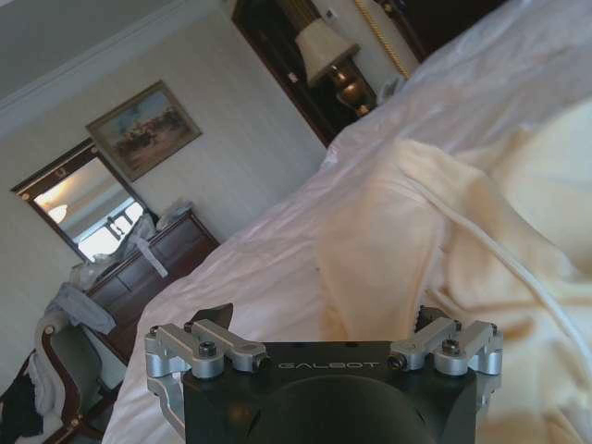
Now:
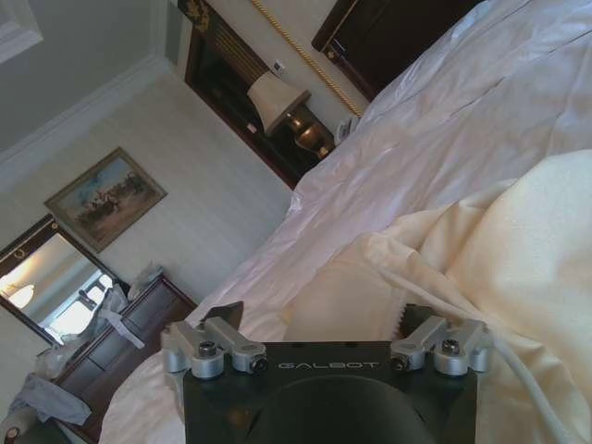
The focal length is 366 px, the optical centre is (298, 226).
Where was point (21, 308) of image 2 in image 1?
[58, 223]
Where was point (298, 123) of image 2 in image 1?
[342, 77]
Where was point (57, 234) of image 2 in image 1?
[96, 158]
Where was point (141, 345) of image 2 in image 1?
[165, 273]
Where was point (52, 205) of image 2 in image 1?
[93, 130]
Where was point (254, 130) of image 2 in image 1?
[295, 80]
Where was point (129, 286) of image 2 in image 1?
[158, 217]
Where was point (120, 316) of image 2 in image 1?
[148, 244]
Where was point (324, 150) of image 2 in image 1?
[364, 108]
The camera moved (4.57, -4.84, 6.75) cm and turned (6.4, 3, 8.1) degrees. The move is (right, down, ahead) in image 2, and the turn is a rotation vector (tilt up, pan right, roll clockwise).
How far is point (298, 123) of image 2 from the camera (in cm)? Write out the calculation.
Match in image 1: (342, 77)
Lens distortion: small
With the camera's turn undone = (342, 77) rotated by (-6.4, -3, -8.1) degrees = (304, 120)
Shift in x = 304 - 298 = 6 px, too small to triangulate
Depth: about 261.8 cm
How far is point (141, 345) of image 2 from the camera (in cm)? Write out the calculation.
Match in image 1: (165, 273)
Lens distortion: small
With the camera's turn undone = (165, 273) rotated by (-6.4, -3, -8.1) degrees = (151, 337)
Shift in x = 151 - 141 = 10 px
Pixels from centre = 151 - 298 = -147 px
Depth = (focal length * move right - pixels from centre * move ahead) / shift = (366 * 4.57 - (-147) * 6.75) / 10 = (1672.62 - (-992.25)) / 10 = 2664.87 / 10 = 266.5 cm
